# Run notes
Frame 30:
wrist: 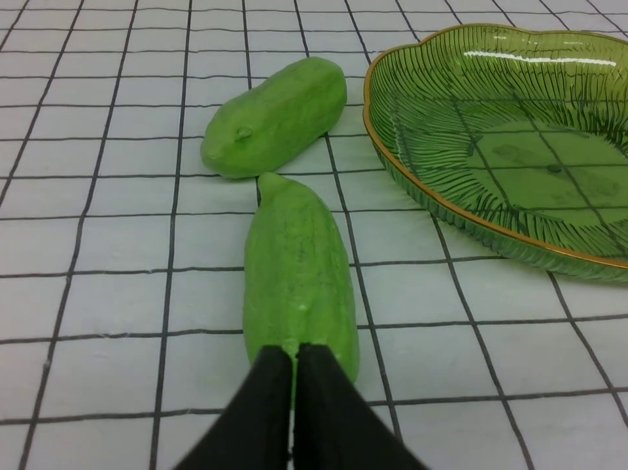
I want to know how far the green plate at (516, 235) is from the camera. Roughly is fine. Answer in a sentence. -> The camera is 274 millimeters from the green plate at (516, 235).
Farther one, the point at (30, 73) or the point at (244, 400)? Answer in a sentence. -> The farther one is the point at (30, 73).
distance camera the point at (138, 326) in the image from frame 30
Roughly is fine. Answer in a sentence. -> It's about 267 millimeters away.
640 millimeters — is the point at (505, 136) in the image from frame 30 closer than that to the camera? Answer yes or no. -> yes
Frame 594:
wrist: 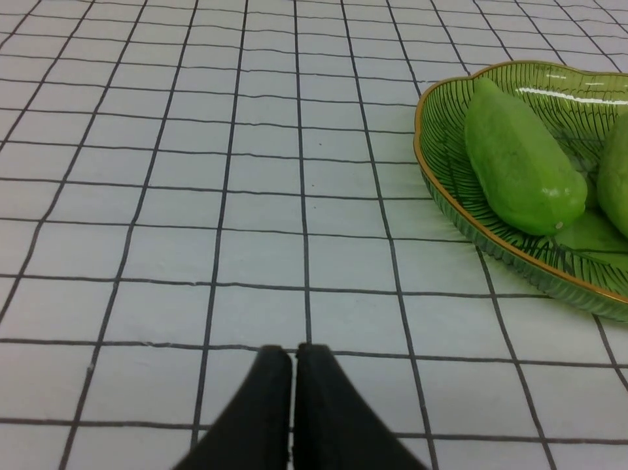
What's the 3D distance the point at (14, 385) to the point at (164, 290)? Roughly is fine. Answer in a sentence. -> I get 79 millimeters.
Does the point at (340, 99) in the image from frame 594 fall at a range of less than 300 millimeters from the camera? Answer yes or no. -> no
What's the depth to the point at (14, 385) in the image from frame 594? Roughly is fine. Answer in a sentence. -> It's roughly 242 millimeters from the lens.
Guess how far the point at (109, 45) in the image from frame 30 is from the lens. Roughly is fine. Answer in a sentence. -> That's 461 millimeters.
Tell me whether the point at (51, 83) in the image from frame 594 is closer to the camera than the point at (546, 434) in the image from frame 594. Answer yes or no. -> no
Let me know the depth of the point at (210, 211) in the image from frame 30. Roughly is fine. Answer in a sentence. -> The camera is 328 millimeters from the point at (210, 211) in the image from frame 30.
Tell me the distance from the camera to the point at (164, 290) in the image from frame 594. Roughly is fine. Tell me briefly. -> Close to 290 millimeters.
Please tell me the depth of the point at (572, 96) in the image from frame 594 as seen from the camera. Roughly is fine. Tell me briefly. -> Close to 431 millimeters.
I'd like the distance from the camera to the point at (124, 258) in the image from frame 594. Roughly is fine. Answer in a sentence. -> Its depth is about 304 millimeters.
